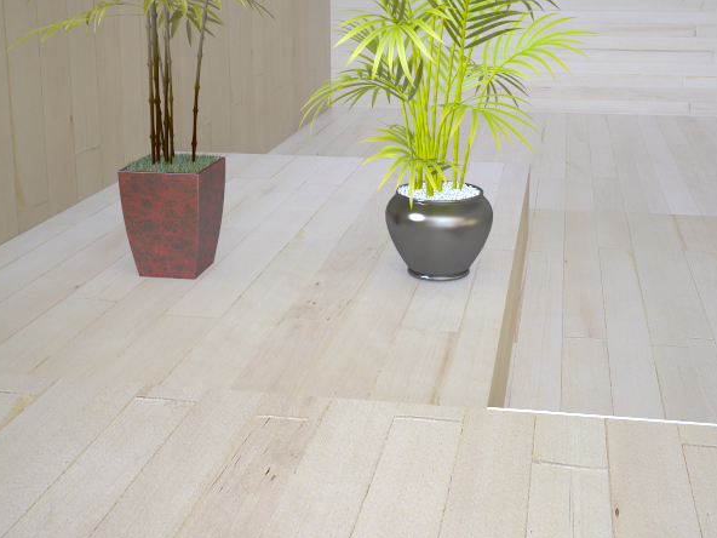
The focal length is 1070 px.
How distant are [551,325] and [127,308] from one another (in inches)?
48.3

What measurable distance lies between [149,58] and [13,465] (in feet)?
3.62

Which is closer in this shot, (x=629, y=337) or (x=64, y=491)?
(x=64, y=491)

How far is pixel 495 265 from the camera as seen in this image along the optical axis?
105 inches

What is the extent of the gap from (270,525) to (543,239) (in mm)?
2479

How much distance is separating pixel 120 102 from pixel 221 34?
109cm

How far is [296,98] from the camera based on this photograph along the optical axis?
5892 mm

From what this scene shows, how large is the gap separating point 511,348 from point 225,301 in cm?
82

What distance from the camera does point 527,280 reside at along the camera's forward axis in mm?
3409

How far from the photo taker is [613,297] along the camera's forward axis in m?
3.25

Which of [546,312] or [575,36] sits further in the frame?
[575,36]

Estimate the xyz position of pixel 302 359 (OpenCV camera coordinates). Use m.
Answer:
(-0.11, 0.17, 2.12)

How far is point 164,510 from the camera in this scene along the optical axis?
1.59m

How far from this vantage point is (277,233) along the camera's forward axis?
2976 millimetres

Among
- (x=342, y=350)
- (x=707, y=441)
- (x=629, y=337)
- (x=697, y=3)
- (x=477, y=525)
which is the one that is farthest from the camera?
(x=697, y=3)

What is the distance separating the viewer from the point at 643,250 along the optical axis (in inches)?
146

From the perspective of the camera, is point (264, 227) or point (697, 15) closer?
point (264, 227)

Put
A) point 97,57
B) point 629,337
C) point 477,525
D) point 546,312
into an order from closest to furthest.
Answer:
1. point 477,525
2. point 629,337
3. point 546,312
4. point 97,57

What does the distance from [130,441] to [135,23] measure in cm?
220

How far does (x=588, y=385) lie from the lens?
264 cm

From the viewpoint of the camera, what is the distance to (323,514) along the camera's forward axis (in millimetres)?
1574

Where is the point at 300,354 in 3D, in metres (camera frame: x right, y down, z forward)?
(-0.11, 0.17, 2.14)

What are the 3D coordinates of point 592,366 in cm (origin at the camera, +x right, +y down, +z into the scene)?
(59, 24, 275)
